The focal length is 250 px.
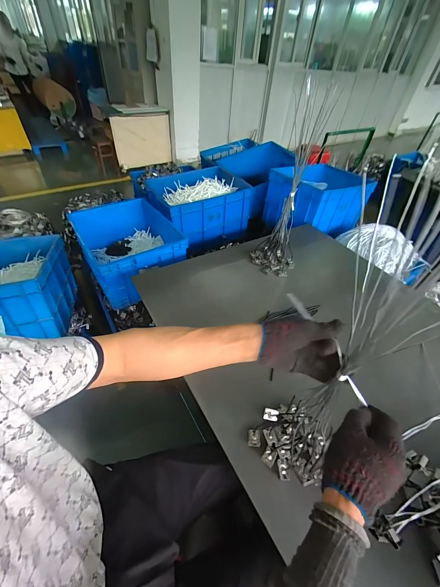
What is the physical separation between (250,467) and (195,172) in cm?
157.1

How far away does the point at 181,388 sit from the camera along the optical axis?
0.655 metres

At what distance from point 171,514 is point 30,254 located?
1326mm

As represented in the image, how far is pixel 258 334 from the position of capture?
0.387 metres

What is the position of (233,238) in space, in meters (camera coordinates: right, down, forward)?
(0.084, -0.349, 1.584)

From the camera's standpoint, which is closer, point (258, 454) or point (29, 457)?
point (29, 457)

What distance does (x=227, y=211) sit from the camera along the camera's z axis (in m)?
1.447

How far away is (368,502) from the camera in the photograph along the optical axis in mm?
282

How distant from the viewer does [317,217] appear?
4.316 ft

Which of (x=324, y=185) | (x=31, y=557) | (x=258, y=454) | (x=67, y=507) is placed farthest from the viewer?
(x=324, y=185)

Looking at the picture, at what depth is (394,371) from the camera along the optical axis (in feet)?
2.188

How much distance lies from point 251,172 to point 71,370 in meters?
1.970

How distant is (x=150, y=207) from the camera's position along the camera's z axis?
1.381 m

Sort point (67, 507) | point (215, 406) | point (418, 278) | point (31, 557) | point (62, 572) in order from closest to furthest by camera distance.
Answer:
point (31, 557)
point (62, 572)
point (67, 507)
point (215, 406)
point (418, 278)

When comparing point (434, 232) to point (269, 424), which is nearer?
point (269, 424)

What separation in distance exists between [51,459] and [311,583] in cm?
31.4

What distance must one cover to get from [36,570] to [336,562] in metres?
0.293

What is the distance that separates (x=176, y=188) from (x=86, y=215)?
52.5 cm

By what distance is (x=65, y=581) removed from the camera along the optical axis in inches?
11.00

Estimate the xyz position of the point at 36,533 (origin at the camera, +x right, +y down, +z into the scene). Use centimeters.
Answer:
(-18.7, 24.4, 25.6)

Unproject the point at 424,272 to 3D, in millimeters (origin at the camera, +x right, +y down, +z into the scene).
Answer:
(986, -100, 1214)

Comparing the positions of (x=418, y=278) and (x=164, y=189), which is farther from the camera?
(x=164, y=189)

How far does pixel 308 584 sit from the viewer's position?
249 mm
